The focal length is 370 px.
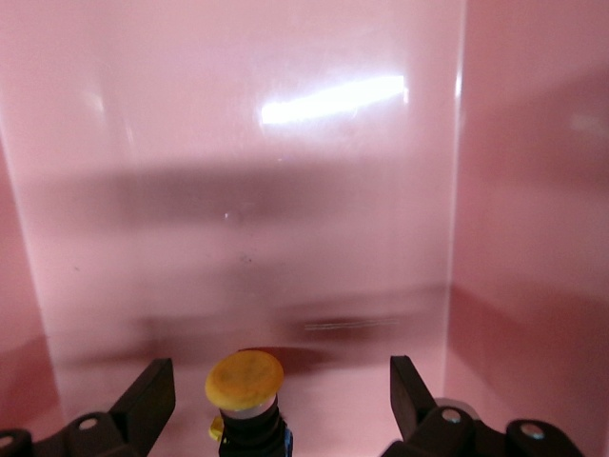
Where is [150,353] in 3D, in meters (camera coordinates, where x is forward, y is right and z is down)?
(0.206, -0.088, 0.070)

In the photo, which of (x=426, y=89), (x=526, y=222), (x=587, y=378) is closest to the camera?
(x=587, y=378)

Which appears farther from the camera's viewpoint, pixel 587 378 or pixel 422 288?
pixel 422 288

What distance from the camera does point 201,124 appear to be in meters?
0.17

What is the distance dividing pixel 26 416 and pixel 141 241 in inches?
4.54

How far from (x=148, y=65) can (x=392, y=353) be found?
0.626ft

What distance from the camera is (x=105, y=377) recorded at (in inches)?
8.29

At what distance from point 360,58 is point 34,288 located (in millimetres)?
204

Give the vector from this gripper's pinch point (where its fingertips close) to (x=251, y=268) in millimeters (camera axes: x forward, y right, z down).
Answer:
(28, -18, -40)

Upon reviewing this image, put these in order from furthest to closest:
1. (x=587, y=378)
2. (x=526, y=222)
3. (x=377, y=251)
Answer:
(x=377, y=251)
(x=526, y=222)
(x=587, y=378)

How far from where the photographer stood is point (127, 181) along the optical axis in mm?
180

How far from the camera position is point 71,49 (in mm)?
164

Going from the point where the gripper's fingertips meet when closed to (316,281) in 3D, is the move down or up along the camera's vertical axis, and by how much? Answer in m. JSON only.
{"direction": "up", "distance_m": 0.033}

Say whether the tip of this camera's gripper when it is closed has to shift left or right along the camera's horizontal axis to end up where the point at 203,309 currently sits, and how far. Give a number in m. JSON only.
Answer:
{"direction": "left", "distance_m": 0.045}

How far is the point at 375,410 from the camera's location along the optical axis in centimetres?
21.4

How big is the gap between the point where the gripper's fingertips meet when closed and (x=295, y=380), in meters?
0.05

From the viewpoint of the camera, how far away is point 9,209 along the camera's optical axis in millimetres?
183

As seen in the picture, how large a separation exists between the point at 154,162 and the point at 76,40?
0.202 ft

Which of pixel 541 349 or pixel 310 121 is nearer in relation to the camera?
pixel 541 349

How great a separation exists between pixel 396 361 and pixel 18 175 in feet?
0.65

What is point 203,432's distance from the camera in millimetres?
220

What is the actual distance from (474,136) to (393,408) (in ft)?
0.39

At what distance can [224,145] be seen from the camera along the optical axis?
17.5cm

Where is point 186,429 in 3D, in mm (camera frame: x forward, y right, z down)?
(219, -72, 120)

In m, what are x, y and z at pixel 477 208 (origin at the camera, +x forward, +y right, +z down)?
(0.162, 0.075, -0.009)

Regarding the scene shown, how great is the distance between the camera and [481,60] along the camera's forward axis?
0.15 meters

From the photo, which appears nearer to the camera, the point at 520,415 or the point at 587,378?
the point at 587,378
